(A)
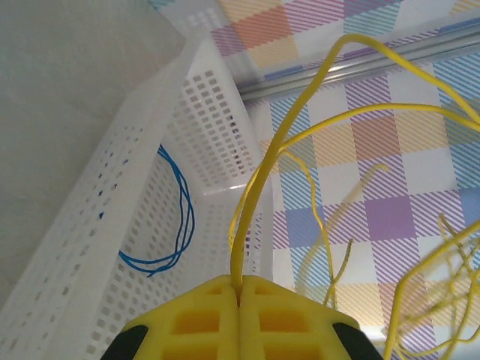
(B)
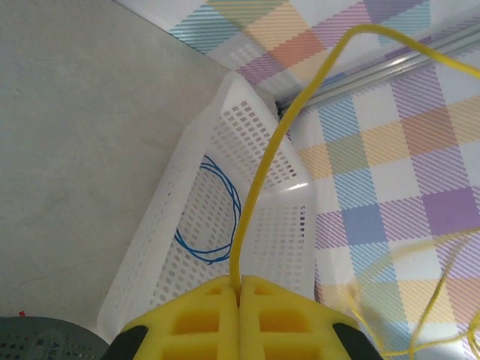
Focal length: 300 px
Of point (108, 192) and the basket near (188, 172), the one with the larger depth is point (108, 192).
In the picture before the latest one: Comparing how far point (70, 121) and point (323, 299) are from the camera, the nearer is point (70, 121).
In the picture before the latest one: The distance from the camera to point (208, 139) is 380 mm.
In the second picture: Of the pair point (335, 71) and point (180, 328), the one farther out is point (335, 71).
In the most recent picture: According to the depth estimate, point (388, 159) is 671 mm from the camera.
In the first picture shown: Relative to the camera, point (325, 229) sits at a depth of 661 mm.
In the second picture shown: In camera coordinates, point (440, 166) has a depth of 615 mm.
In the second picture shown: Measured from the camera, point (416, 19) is 530 mm away.
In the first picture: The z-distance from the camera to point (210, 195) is 445 mm.
